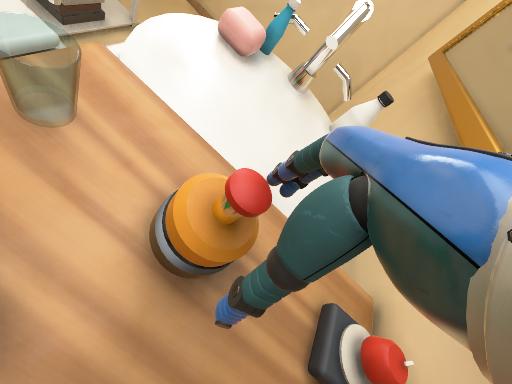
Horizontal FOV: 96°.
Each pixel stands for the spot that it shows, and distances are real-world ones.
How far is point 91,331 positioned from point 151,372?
0.06 meters

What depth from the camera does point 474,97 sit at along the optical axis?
534 mm

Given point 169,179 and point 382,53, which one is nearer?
point 169,179

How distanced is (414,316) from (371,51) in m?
1.96

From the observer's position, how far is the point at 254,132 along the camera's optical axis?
16.60 inches

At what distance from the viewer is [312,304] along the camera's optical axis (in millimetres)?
326

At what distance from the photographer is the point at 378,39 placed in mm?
1670

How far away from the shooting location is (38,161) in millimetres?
215

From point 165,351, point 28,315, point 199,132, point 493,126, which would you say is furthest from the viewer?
point 493,126

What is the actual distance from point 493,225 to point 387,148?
0.134ft

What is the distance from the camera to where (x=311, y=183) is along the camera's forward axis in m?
0.46

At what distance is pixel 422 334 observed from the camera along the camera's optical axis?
332 millimetres

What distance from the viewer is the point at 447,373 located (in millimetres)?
282

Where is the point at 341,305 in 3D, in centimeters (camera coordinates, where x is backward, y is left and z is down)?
(-35.7, -13.3, 17.6)

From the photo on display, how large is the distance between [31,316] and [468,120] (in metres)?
0.72

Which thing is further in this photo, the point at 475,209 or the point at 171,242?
the point at 171,242

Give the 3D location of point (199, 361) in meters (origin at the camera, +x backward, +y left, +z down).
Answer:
(-0.220, 0.054, 0.163)

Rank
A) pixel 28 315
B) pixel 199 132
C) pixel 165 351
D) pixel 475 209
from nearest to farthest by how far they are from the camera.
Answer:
pixel 475 209 → pixel 28 315 → pixel 165 351 → pixel 199 132

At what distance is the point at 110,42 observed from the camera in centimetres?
138.4

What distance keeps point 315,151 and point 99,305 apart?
0.711ft

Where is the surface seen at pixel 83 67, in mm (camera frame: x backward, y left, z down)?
(-279, 210, -151)

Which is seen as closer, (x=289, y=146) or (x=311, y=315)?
(x=311, y=315)

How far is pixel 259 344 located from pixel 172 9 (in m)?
2.41
